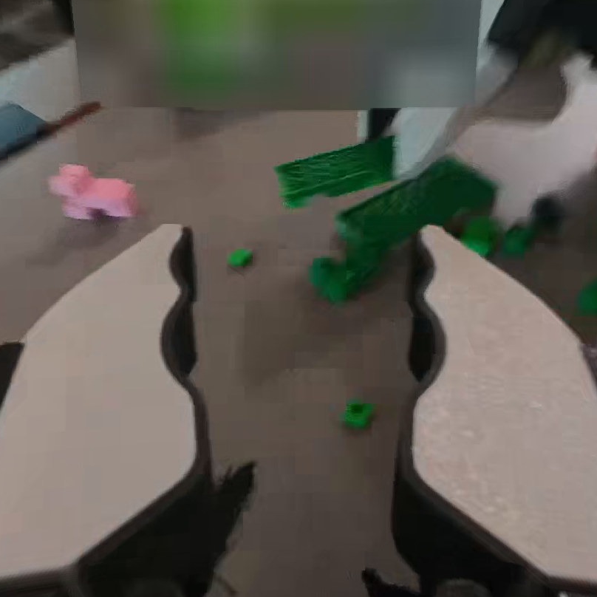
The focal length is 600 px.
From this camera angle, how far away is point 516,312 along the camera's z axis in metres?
0.099

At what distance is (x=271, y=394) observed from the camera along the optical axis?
213mm

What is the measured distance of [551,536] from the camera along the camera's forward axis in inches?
2.62

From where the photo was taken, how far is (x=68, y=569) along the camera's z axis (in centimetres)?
6.3

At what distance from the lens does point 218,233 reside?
28.7 cm
